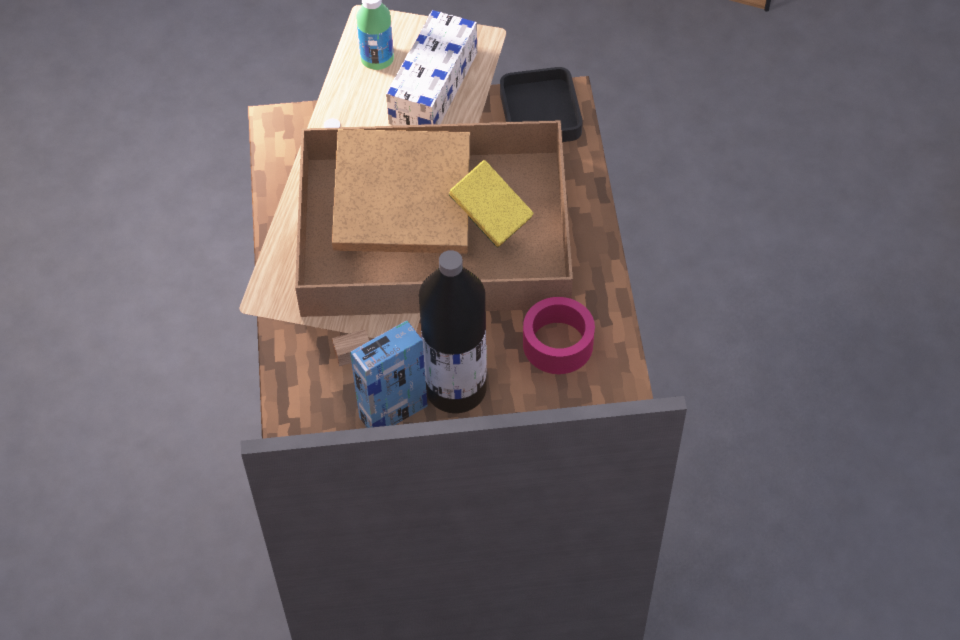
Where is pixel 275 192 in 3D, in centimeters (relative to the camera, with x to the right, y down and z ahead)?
(-31.9, -19.9, 251.0)

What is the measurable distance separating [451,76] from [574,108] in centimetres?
20.4

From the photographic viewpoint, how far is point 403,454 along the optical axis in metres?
2.108

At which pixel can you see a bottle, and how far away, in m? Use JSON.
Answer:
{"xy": [375, 35], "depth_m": 2.583}

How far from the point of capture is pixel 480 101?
261.0cm

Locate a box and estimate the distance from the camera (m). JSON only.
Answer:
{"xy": [432, 71], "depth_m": 2.550}

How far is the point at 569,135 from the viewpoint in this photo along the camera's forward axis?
2.550 m

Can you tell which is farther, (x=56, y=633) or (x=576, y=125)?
(x=56, y=633)

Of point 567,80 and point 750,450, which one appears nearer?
point 567,80

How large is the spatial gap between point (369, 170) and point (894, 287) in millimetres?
1317

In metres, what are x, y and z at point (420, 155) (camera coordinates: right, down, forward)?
(-0.089, -0.247, 2.415)

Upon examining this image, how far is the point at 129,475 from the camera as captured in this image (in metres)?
3.026

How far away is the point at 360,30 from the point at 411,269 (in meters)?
0.432

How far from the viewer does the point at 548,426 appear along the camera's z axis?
2089 mm

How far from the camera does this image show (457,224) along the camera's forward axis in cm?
237.6

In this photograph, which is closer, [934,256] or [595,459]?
[595,459]

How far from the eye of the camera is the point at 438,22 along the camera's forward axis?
2609 mm

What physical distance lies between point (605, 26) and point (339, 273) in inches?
57.44

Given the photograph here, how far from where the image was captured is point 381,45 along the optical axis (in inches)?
102.59
